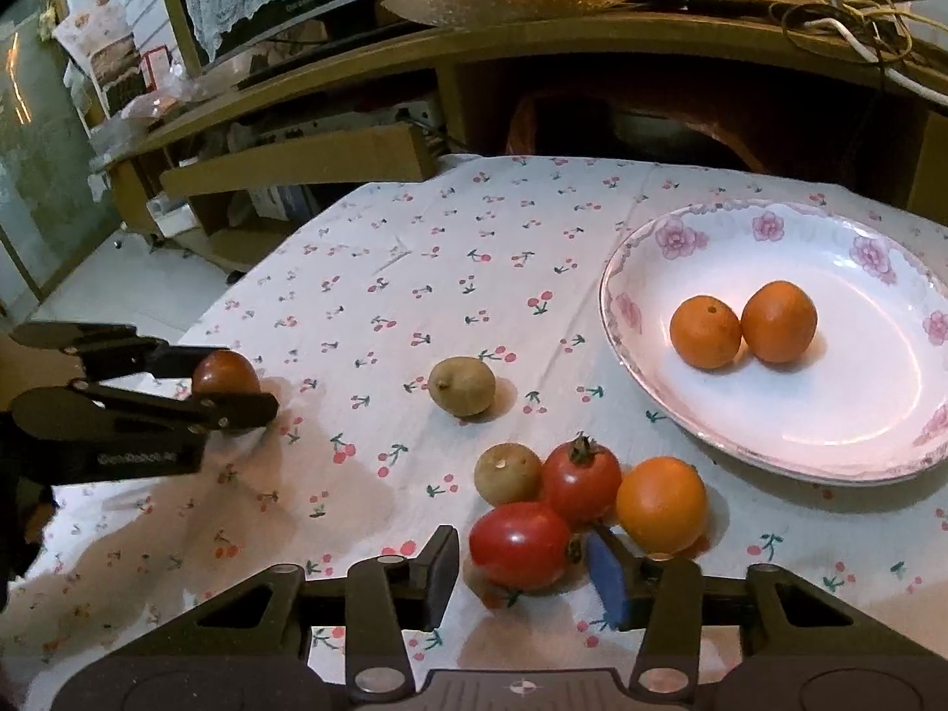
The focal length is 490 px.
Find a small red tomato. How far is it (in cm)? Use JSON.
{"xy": [520, 543], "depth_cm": 13.8}
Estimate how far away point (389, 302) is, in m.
0.28
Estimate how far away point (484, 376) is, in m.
0.20
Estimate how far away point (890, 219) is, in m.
0.25
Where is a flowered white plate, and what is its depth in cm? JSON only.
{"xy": [882, 398], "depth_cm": 16.7}
